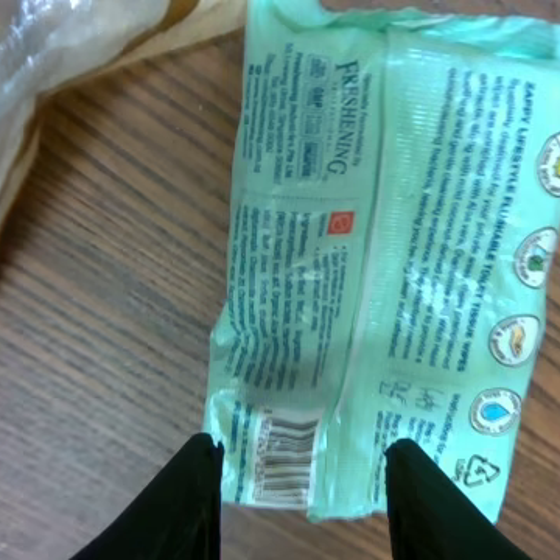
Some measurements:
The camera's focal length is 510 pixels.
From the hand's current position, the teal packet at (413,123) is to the right.
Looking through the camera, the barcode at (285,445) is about 11.6 centimeters away.
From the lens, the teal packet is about 9.0 centimeters away.
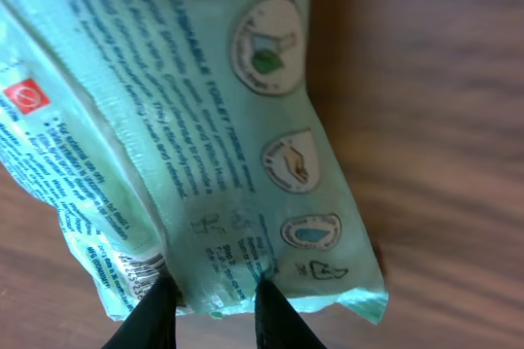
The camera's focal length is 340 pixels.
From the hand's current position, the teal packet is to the left.
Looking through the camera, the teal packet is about 7.1 centimeters away.
